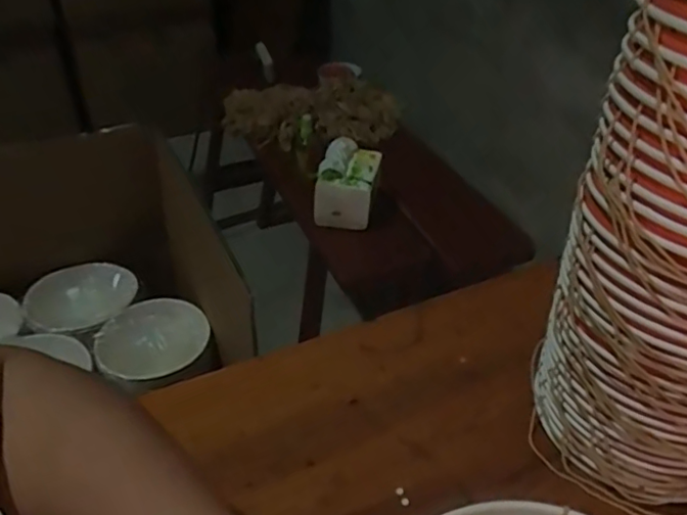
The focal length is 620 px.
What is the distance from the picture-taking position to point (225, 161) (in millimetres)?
1655

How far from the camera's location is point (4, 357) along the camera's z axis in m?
0.32

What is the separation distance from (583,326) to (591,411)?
0.209 feet

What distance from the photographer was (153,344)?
2.971 feet

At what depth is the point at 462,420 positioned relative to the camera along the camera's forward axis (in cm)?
48.6

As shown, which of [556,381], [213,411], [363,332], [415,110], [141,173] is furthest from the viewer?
[415,110]

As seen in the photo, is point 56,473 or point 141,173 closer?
point 56,473

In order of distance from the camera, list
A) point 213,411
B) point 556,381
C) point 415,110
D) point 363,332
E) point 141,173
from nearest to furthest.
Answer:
point 556,381 < point 213,411 < point 363,332 < point 141,173 < point 415,110

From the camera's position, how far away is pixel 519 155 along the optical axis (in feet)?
4.71

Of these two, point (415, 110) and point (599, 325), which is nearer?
point (599, 325)

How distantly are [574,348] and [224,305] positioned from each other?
3.120ft

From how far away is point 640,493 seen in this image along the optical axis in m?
0.42

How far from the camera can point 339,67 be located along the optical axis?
4.320ft

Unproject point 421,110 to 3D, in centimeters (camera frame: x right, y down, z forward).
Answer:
(17.2, -32.2, 134.7)

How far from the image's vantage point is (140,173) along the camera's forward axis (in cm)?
97.2

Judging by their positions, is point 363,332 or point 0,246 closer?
point 363,332

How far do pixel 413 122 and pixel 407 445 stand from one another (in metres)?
1.00

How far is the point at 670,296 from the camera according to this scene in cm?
33.8

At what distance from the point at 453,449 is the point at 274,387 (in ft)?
0.50

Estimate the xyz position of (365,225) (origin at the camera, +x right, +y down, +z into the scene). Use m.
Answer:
(0.037, -0.054, 1.037)

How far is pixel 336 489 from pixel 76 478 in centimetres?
21.6

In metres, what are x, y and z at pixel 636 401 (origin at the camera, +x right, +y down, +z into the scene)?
(0.188, 0.092, 0.386)

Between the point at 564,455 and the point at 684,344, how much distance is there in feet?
0.47
